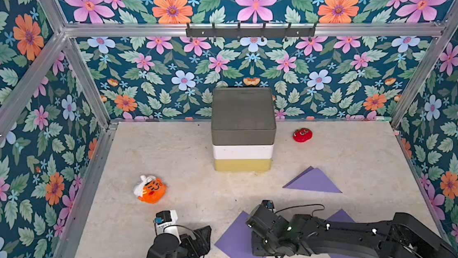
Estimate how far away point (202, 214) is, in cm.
97.2
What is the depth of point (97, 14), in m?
0.924
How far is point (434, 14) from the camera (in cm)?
93.2
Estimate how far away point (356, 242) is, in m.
0.527
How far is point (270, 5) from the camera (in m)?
0.905
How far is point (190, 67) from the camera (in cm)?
107.4
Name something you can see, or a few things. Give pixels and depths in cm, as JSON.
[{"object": "grey white yellow stacked box", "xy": [244, 119], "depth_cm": 118.9}, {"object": "small red toy", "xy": [301, 136], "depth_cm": 113.9}, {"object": "orange tiger plush toy", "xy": [150, 189], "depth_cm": 96.4}]
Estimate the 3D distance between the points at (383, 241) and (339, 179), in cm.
57.8
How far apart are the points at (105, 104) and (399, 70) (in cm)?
111.8
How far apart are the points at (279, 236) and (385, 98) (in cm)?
80.2
